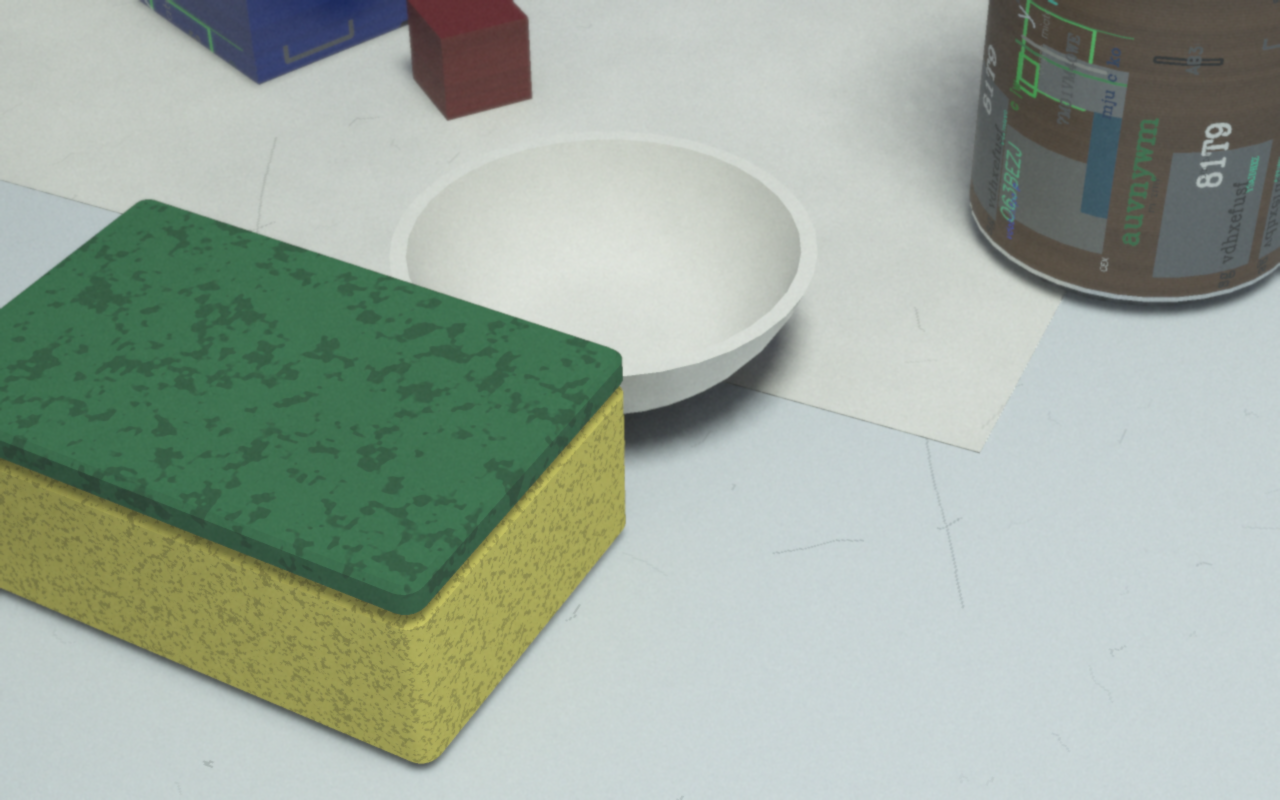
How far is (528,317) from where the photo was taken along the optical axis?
416 millimetres

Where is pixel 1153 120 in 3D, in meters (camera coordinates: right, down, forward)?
(0.093, -0.051, 0.393)

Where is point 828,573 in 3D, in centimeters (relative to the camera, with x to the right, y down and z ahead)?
(3.2, 2.9, 36.6)

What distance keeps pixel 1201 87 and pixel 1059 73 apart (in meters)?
0.026

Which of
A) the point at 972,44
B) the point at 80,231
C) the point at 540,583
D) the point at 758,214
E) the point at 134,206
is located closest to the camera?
the point at 540,583

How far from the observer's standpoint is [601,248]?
430mm

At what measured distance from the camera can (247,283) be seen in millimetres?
367

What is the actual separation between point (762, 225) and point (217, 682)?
137 millimetres

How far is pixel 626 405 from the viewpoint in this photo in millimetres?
381

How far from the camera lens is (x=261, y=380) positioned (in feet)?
1.136

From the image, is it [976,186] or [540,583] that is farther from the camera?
[976,186]

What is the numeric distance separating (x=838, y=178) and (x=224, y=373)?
0.162m

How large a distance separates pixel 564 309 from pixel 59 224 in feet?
0.368

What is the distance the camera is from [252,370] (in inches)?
13.72

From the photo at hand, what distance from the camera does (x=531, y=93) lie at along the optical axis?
48.5 centimetres

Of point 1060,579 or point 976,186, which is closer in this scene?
point 1060,579

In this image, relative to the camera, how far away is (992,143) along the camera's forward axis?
0.423m
